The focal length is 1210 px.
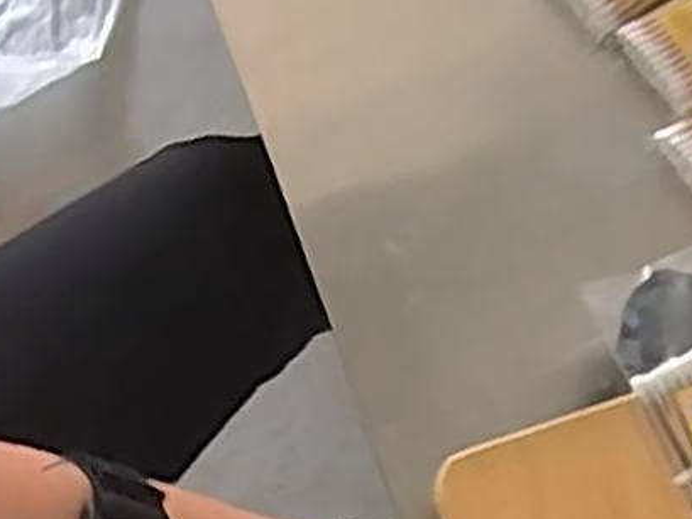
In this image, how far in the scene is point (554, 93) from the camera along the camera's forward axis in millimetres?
630

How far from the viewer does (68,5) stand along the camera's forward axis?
3.828 feet

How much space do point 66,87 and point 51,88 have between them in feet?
0.04

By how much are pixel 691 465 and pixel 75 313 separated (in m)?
0.33

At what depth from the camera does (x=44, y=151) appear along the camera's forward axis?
1115mm

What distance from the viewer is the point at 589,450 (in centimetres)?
49.8

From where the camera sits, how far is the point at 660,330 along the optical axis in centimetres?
51.2

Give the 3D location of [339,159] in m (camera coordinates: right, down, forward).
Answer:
(-0.003, -0.051, 0.617)

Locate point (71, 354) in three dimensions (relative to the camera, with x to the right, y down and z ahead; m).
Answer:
(-0.151, 0.052, 0.669)

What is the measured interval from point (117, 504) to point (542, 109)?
390 millimetres

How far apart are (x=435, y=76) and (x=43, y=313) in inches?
9.68

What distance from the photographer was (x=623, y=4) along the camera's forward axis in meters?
0.62

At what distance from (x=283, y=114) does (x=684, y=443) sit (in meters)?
0.27

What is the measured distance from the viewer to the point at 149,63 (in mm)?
1109

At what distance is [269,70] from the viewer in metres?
0.64

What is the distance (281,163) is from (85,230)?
0.366 ft

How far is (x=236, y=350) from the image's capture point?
0.72 m

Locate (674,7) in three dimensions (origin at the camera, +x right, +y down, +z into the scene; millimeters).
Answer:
(166, -128, 616)
